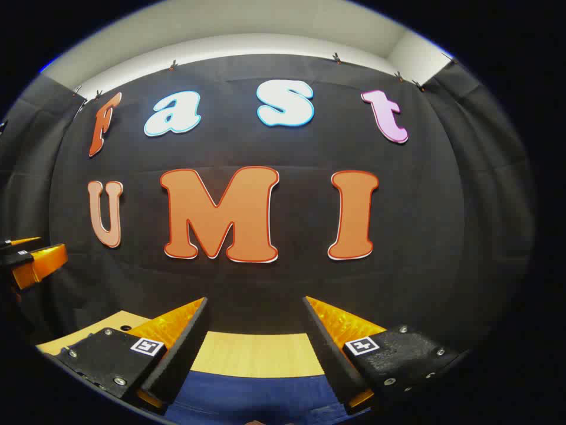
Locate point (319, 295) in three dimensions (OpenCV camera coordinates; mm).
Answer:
(139, 325, 596)

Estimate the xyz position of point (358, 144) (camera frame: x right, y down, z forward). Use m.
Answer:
(0.266, -0.258, 0.571)

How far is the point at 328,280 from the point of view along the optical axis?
59.0cm

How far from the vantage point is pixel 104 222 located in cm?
45.4

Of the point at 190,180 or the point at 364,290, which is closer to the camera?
the point at 190,180

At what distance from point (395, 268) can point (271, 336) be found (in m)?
0.591

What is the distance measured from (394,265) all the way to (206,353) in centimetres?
78.8

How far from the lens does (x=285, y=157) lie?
1.778 feet

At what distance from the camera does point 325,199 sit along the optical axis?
562 millimetres

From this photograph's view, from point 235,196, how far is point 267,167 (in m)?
0.131

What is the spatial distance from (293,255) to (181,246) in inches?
13.84

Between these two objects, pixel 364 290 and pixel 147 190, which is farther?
pixel 364 290

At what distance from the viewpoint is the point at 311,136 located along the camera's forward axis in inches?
21.60

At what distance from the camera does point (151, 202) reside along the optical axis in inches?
19.23

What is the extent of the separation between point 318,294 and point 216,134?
68.6cm

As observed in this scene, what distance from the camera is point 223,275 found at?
0.541 meters

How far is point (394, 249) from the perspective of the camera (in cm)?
61.6

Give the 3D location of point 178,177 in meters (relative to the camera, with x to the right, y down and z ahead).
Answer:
(-0.310, -0.122, 0.495)

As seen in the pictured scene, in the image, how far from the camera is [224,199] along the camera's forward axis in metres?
0.519

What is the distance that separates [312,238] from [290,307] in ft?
0.968
